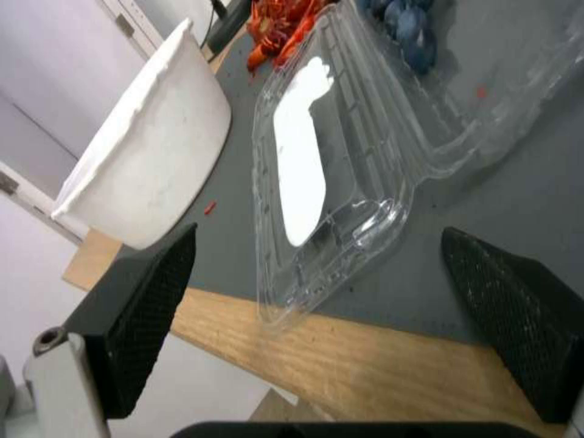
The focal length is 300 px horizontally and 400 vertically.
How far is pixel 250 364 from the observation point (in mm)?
168

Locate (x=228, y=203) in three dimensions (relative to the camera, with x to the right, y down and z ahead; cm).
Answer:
(-5.9, -1.4, 27.2)

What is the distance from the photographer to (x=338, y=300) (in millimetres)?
148

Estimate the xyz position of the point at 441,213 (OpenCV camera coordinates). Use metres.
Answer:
(0.068, -0.004, 0.134)

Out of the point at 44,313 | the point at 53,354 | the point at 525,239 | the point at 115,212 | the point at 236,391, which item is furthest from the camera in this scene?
the point at 236,391

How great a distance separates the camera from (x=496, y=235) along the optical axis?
0.377 ft

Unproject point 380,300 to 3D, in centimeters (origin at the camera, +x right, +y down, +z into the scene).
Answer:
(4.0, 2.6, 13.3)

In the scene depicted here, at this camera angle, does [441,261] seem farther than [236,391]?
No

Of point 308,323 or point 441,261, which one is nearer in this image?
point 441,261

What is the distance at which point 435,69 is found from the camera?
0.18 metres

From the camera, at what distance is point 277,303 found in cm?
17.4

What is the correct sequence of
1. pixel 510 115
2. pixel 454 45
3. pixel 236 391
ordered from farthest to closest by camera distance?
pixel 236 391
pixel 454 45
pixel 510 115

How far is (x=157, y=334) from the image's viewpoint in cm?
8.8

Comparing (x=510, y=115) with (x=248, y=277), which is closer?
(x=510, y=115)

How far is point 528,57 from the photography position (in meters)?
0.14

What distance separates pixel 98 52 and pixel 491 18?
0.95 meters

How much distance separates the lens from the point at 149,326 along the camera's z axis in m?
0.08

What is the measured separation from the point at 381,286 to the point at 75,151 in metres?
1.13

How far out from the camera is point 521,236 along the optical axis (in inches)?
4.31

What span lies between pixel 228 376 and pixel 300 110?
971 millimetres

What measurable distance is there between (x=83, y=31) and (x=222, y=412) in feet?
3.24

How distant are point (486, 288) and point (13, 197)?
2.760ft

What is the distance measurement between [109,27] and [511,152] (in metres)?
0.98
